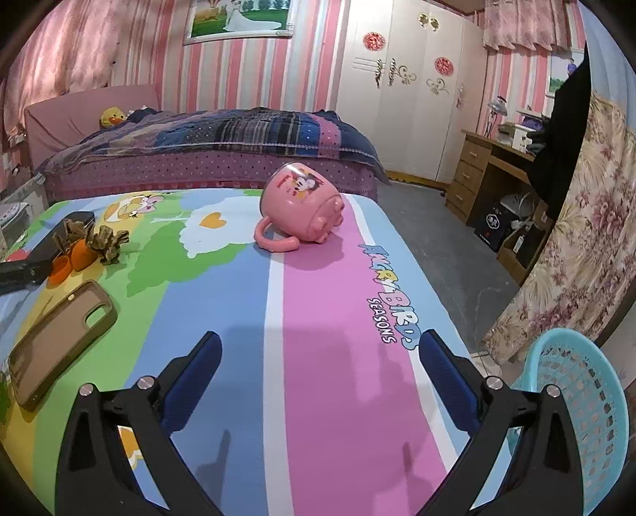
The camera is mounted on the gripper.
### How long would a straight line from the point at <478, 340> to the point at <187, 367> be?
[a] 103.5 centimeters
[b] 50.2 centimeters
a

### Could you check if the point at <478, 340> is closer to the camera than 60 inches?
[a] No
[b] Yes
b

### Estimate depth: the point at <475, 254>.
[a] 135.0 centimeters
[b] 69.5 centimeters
a

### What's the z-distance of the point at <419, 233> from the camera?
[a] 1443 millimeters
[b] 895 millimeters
a

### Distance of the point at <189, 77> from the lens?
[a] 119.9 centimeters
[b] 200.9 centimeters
b

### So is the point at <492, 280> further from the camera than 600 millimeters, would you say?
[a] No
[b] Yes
b

